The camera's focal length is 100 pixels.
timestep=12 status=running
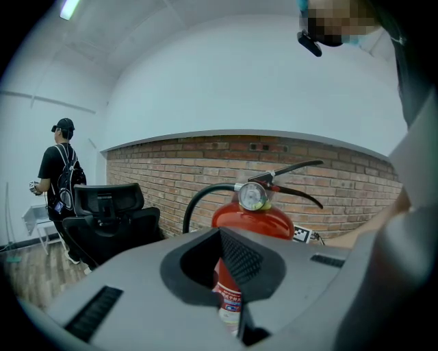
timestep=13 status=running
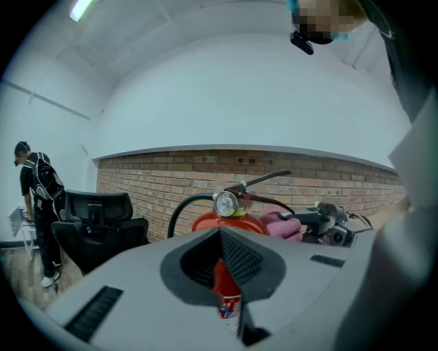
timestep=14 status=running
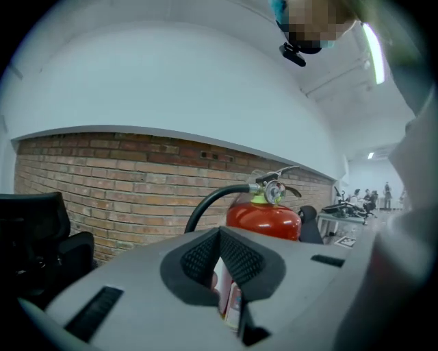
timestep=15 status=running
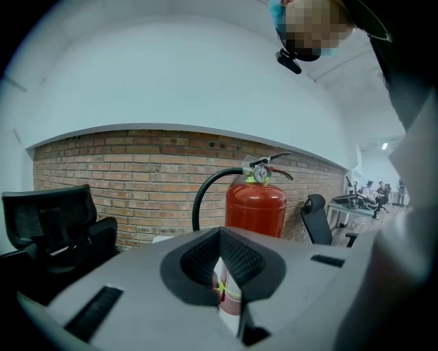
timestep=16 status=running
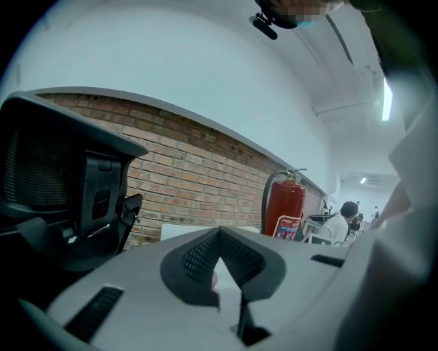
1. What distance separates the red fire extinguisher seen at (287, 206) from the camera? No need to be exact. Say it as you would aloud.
twenty-eight centimetres
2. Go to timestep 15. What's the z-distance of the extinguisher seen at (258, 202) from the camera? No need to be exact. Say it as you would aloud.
sixteen centimetres
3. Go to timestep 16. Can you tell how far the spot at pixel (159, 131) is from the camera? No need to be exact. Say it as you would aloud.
fifty-five centimetres
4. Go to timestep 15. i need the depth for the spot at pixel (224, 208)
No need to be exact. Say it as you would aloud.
seventy-one centimetres
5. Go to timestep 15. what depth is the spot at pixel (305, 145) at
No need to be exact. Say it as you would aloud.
seventy-six centimetres
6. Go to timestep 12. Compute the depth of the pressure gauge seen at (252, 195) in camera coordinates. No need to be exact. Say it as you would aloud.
thirteen centimetres
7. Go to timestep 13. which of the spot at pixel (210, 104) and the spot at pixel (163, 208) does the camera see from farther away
the spot at pixel (163, 208)
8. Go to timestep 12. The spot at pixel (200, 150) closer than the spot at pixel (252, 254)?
no
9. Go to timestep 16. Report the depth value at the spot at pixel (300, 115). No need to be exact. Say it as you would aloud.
one hundred four centimetres
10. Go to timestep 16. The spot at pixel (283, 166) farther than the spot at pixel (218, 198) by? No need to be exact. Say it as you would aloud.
thirty-four centimetres
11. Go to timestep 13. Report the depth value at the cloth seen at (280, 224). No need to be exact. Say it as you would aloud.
sixteen centimetres
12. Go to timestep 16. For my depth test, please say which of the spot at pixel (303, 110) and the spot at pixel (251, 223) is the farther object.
the spot at pixel (303, 110)
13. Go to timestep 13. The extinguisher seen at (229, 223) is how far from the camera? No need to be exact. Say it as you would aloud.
fourteen centimetres
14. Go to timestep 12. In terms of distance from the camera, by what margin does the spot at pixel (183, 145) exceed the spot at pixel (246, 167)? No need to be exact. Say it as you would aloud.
thirteen centimetres
